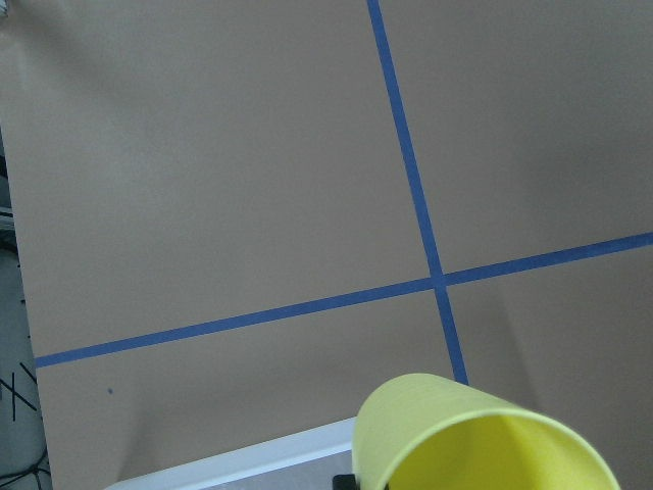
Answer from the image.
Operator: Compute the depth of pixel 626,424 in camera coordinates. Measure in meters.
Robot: 0.350m.
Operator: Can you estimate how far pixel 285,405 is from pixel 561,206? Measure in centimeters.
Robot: The distance is about 27.5cm.
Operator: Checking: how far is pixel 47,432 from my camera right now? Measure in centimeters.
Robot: 44.3cm, roughly.
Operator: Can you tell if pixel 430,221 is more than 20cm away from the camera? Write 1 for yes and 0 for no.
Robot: 1
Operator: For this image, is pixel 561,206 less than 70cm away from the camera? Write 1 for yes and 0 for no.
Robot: 1
